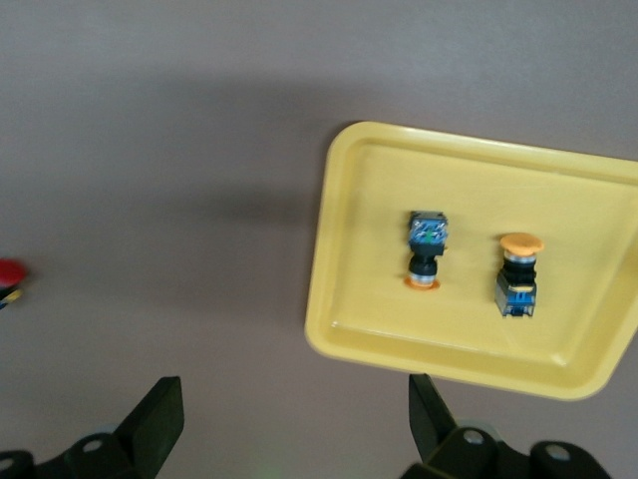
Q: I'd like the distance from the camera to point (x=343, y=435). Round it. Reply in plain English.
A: Somewhere near 53 cm.
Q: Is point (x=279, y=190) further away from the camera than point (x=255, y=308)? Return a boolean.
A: false
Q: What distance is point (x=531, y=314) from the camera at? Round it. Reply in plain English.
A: Close to 39 cm.
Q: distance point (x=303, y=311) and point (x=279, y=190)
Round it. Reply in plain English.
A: Close to 15 cm.
